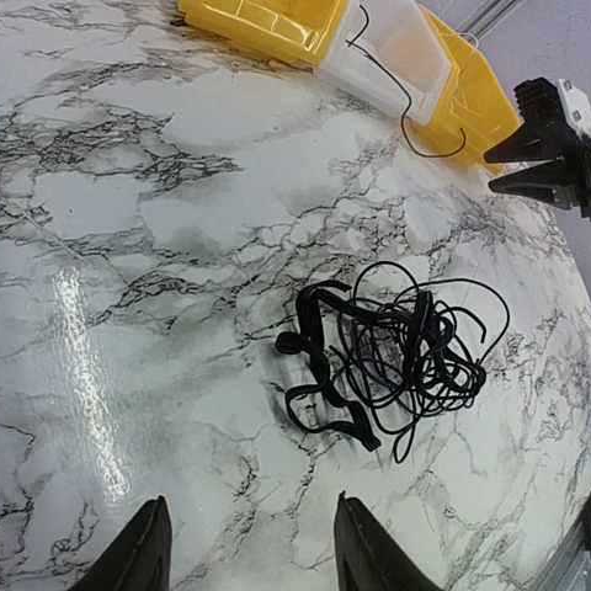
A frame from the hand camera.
### How far the fingers are from the yellow bin at [288, 30]? Measure in cm.
32.3 cm

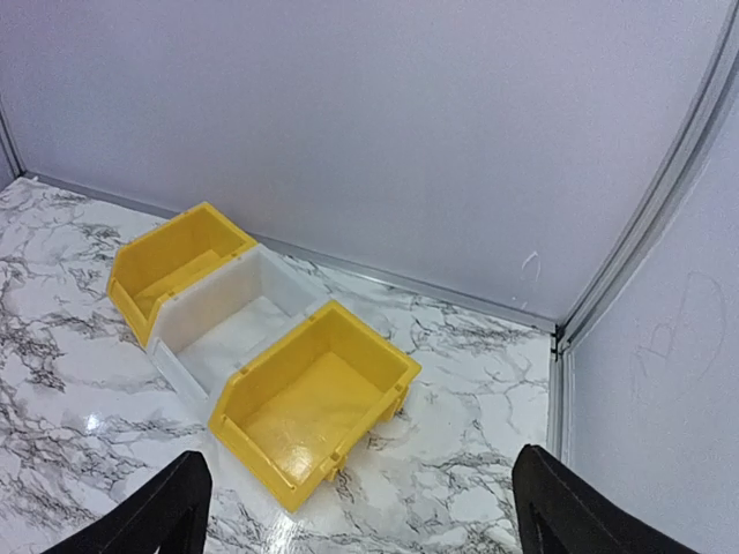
### How far the fingers are from the translucent white bin at [229, 316]? Measure in cm.
41.5 cm

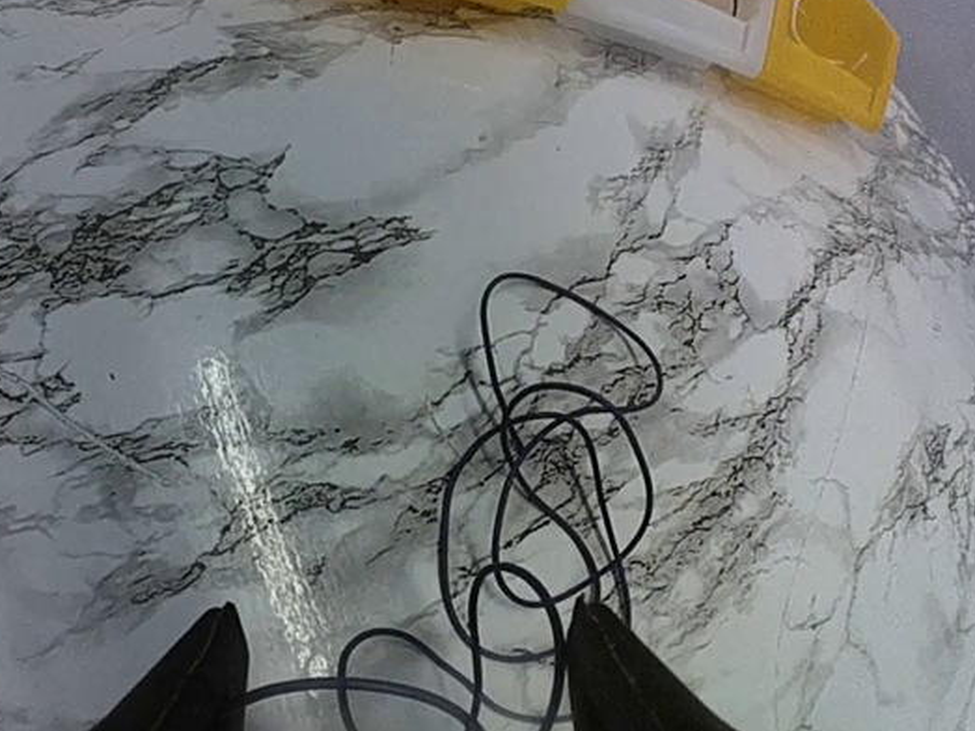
### How far the fingers are from the translucent white bin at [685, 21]? Measure in cm.
29.5 cm

